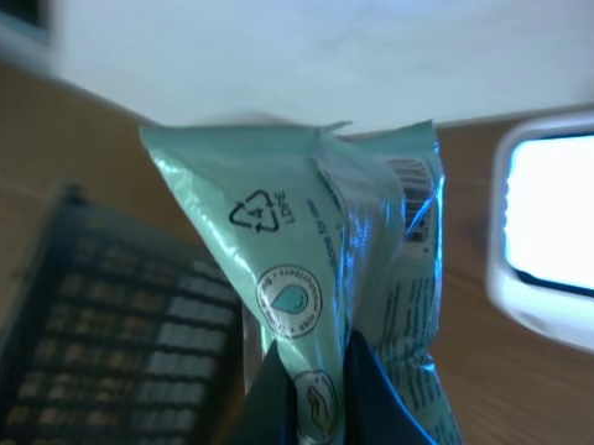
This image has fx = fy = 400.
The surface at <182, 27> and the surface at <223, 173>: which is further from the camera?
[1] the surface at <223, 173> [2] the surface at <182, 27>
[2]

Tell me which of the surface at <344, 100> and the surface at <468, 207> sits nearer to the lens.
[1] the surface at <344, 100> [2] the surface at <468, 207>
[2]

Work out how far the surface at <17, 309> is from the camera's viewpoint.
[1] 612 mm [2] 390 mm
[2]

Can you measure the surface at <344, 100> to the surface at <335, 411>?
[1] 401 mm [2] 203 mm [3] 103 mm
[1]

Find the depth of the surface at <270, 375>.
[1] 73 mm [2] 40 mm
[1]

how far away is the surface at <335, 411> from the camera in this shot
[1] 75 mm [2] 11 mm [3] 40 mm [4] 21 mm
[1]

